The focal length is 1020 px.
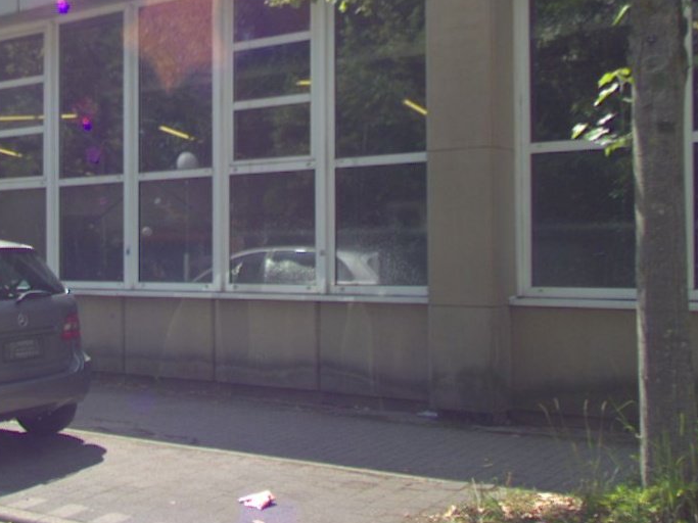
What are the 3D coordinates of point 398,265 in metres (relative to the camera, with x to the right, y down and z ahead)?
(0.45, 0.04, 10.60)

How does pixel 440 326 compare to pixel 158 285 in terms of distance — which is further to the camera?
pixel 158 285

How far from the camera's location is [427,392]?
915 cm

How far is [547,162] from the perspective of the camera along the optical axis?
8.98 meters

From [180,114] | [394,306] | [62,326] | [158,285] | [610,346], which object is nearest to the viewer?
[62,326]

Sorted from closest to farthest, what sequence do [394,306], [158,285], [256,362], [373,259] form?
[394,306], [256,362], [373,259], [158,285]

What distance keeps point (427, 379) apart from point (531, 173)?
1.88 meters

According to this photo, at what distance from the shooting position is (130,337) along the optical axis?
10.6 meters

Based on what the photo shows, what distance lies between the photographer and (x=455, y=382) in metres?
8.65

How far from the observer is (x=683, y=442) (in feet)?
27.1

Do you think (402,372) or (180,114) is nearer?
(402,372)

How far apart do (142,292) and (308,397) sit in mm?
2235

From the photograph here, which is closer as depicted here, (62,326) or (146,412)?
(62,326)

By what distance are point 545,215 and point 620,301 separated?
3.21 feet

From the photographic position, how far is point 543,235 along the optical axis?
9.10m

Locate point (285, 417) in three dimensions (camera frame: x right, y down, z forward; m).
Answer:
(-0.58, 1.35, 9.25)

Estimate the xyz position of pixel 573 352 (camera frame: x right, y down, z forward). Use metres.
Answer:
(1.68, 0.69, 8.61)

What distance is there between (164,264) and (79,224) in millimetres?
2123

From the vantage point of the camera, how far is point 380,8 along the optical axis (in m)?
7.40

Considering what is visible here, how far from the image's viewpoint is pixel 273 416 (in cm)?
925

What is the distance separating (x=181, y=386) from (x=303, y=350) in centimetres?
147

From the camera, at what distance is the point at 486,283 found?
8.51 metres

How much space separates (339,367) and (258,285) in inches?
82.6
